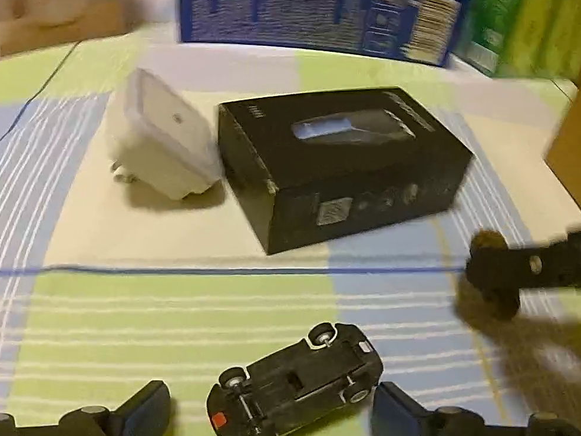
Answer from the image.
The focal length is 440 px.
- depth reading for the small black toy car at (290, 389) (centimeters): 14.4
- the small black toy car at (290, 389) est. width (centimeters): 2.7
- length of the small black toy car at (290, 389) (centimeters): 6.2
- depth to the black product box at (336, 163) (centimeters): 20.0
